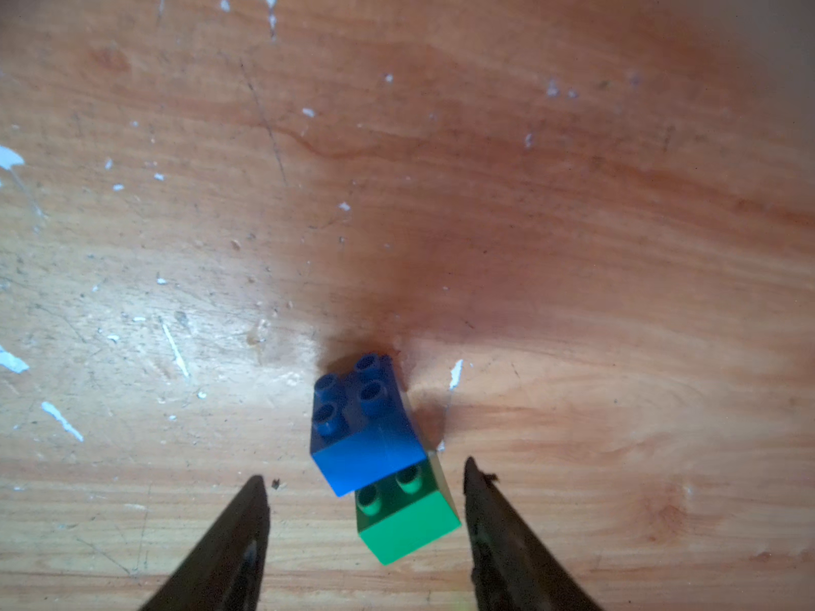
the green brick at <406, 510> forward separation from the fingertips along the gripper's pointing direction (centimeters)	1
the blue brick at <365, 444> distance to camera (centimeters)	10
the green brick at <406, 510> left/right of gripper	right
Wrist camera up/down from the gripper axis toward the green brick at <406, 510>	down
